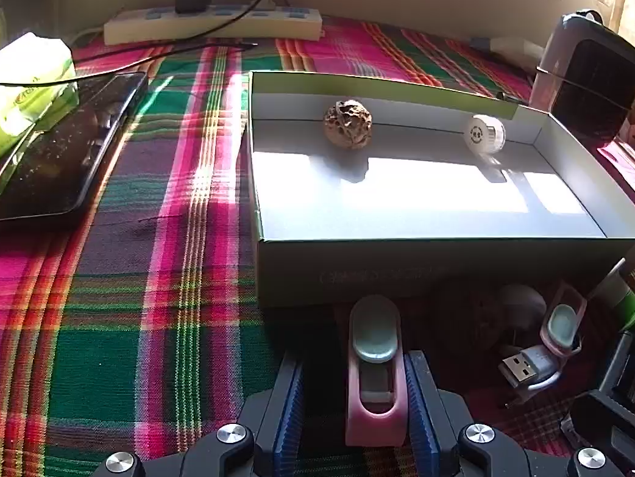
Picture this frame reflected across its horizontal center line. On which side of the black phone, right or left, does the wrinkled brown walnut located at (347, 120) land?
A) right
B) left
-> A
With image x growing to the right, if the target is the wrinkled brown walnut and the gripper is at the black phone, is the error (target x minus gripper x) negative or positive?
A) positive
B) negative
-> A
